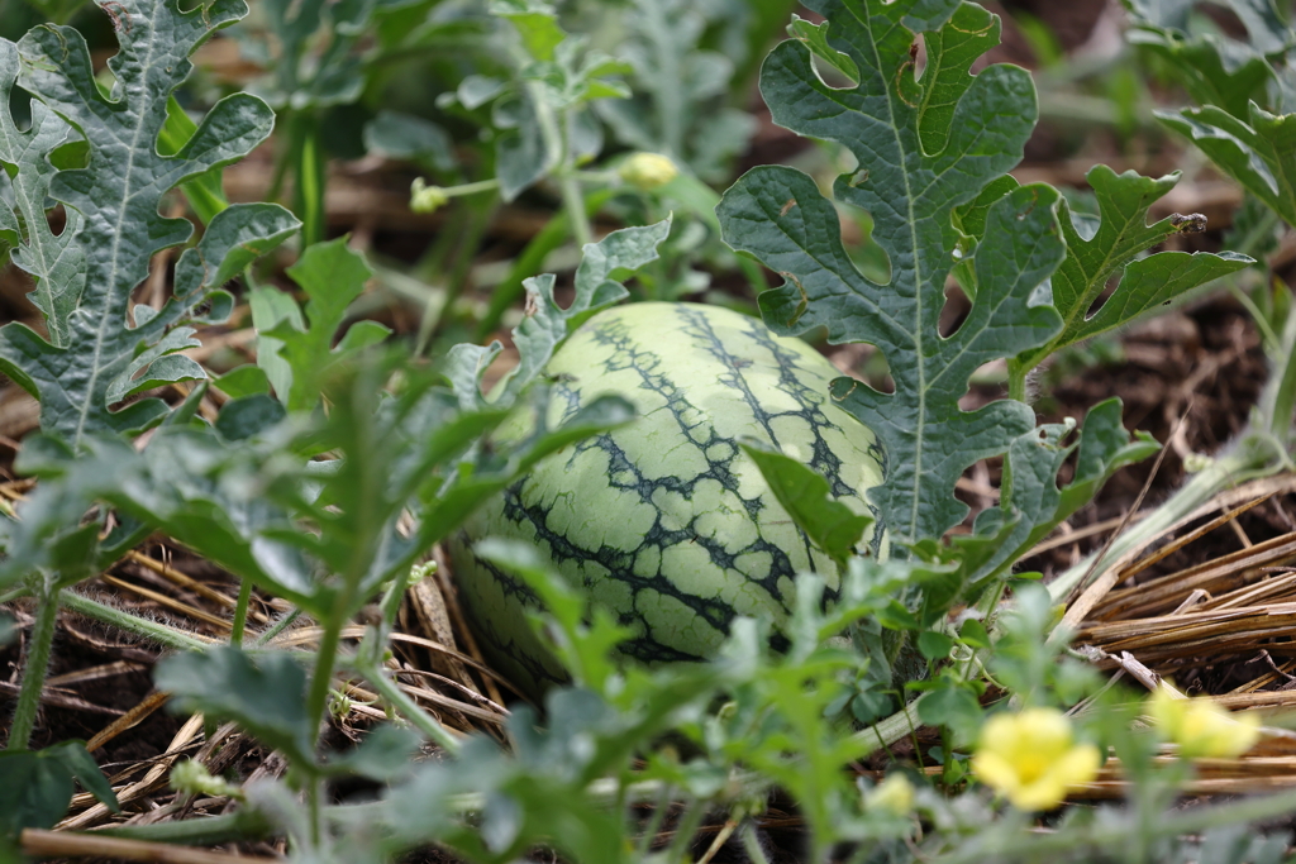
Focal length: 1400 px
the watermelon leaf at column 1120, row 258 depth estimate (metres) = 0.564
the yellow flower at column 1033, row 758 depth estimate (metres) = 0.385
the watermelon at column 666, row 486 depth estimate (metres) = 0.565
width of the watermelon at column 666, row 486 (metres) = 0.184
the yellow flower at column 1033, row 758 distance from the watermelon at column 666, row 486 (metres) = 0.216
the yellow flower at column 1033, row 758 span across (metres) = 0.033
